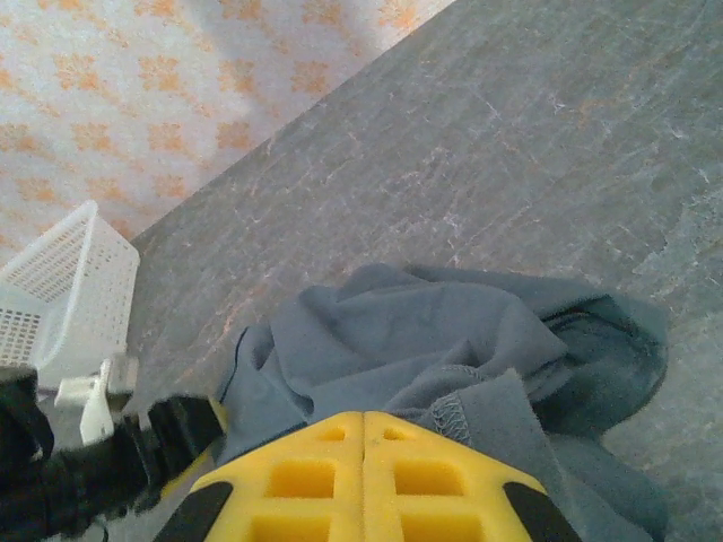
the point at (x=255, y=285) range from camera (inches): 21
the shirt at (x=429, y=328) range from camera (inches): 13
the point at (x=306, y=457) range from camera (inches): 3
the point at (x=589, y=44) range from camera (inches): 16
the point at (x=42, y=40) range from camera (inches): 20
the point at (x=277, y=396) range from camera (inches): 14
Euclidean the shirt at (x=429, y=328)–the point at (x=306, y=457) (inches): 10
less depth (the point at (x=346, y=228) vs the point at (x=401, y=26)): point at (x=346, y=228)
